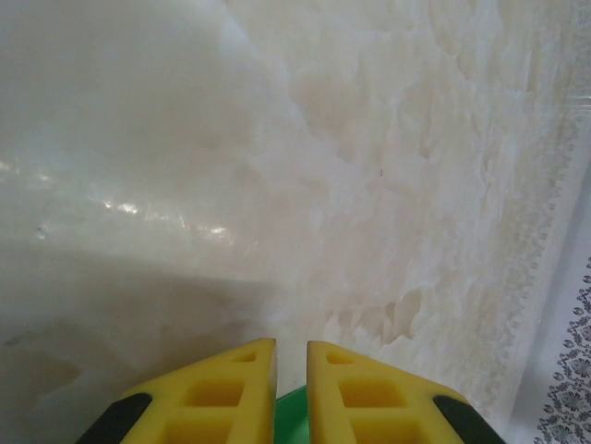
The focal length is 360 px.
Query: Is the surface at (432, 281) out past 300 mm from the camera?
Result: No
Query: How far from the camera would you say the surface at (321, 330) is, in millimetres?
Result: 125 mm or so.
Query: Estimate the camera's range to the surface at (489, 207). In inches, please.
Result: It's 9.5 in away.
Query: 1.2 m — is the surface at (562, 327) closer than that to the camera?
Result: Yes
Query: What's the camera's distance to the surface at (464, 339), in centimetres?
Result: Somewhere near 27.1 cm.
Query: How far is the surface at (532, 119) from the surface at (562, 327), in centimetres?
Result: About 54.7 cm.
